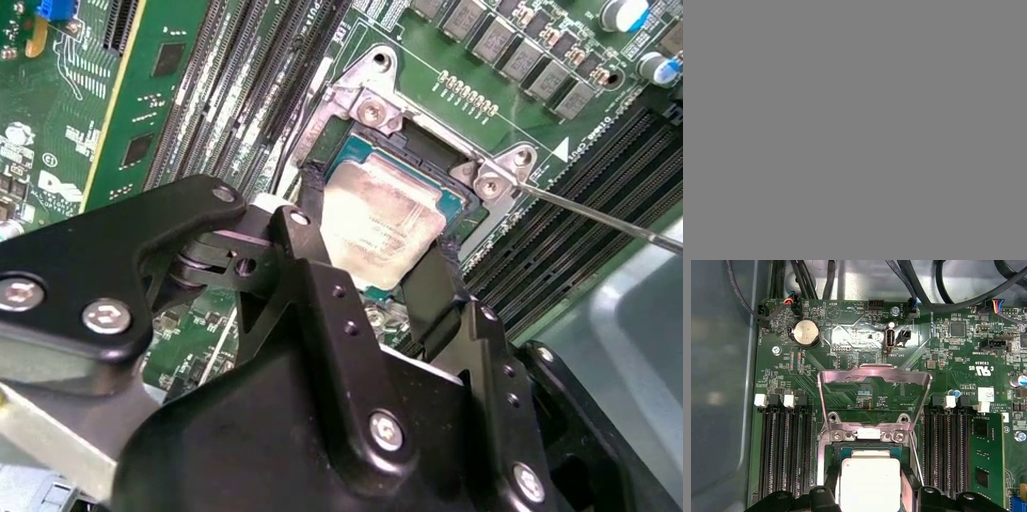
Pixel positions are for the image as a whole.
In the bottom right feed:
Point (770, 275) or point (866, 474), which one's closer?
point (866, 474)
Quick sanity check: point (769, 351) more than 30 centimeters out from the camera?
nope
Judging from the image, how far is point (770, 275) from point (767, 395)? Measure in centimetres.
approximately 11.0 centimeters
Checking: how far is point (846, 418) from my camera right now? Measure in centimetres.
approximately 16.2 centimeters
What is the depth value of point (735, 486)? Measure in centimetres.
approximately 14.4 centimeters
